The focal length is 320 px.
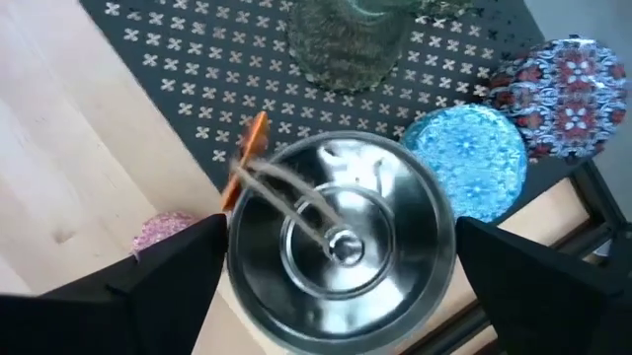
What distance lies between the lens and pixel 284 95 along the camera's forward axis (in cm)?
18.6

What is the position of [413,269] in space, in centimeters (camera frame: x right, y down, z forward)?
(3.3, 3.1, 10.6)

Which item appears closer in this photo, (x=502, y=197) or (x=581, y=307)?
(x=581, y=307)

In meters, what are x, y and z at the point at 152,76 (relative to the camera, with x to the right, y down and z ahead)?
(-0.090, -0.055, 0.177)

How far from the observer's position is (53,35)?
0.957 feet

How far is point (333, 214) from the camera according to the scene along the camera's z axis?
10.2cm

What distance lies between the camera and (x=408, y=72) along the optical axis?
0.192 meters

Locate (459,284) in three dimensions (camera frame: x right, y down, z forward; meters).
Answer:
(0.161, 0.121, 0.354)

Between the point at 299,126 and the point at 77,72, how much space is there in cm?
24.8

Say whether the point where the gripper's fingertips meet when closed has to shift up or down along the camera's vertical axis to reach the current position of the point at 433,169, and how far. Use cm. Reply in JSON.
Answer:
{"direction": "up", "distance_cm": 2.2}

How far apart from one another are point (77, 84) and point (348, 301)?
1.075ft

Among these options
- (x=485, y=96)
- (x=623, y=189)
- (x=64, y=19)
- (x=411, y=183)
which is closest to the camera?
(x=411, y=183)

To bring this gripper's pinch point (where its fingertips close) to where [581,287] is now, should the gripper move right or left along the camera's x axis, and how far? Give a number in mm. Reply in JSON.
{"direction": "right", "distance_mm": 42}

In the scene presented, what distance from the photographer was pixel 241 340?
0.336 metres

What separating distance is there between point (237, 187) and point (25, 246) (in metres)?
0.330

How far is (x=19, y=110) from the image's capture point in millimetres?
294

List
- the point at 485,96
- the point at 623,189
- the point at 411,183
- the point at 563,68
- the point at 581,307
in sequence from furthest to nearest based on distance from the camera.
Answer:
the point at 623,189 → the point at 485,96 → the point at 563,68 → the point at 411,183 → the point at 581,307

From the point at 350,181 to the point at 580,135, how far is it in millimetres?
139

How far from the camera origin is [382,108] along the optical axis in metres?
0.192

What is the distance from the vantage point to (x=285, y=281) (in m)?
0.105

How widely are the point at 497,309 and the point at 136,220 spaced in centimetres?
32.0

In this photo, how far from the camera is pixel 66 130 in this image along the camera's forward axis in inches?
11.81

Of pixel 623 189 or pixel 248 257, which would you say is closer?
pixel 248 257

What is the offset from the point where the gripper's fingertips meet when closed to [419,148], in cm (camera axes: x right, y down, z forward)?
(4.1, -3.2, 4.7)

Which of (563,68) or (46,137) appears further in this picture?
(46,137)

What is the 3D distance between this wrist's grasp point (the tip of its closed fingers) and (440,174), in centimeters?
7.4

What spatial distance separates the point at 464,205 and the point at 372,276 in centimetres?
8.1
